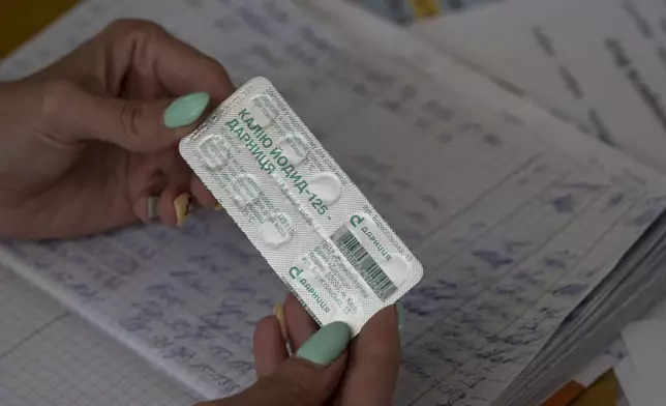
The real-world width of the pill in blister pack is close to 0.040 m.
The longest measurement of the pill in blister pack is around 0.091 m.
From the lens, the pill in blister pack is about 0.459 m away.
